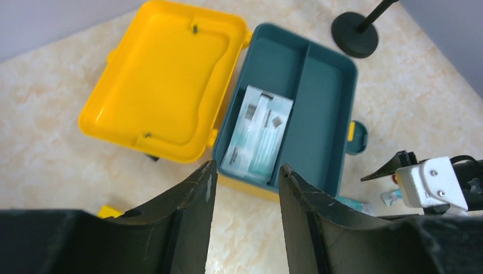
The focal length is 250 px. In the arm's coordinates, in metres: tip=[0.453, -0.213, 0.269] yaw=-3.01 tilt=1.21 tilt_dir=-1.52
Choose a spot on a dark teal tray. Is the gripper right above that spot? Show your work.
Dark teal tray: at (292, 67)
Where the gripper would land: (212, 200)
Error right in the image ≈ 0.096 m
Error up in the image ≈ 0.178 m
Image right, in the arm's axes = (cos(yaw), sin(yaw)) = (cos(-3.01), sin(-3.01)) = (-0.991, -0.131)
Image up, in the arm's axes = (-sin(yaw), cos(yaw)) = (0.131, -0.991)
Move = error right × image right + error up × image up = 0.096 × (-0.991, -0.131) + 0.178 × (0.131, -0.991) = (-0.072, -0.189) m
Target = tip + move = (0.453, -0.213) + (-0.072, -0.189) = (0.381, -0.402) m
Distance to move = √((-0.072)² + (-0.189)²) = 0.202 m
Lined up (within 0.02 m)? 0.202 ≥ 0.02, so no
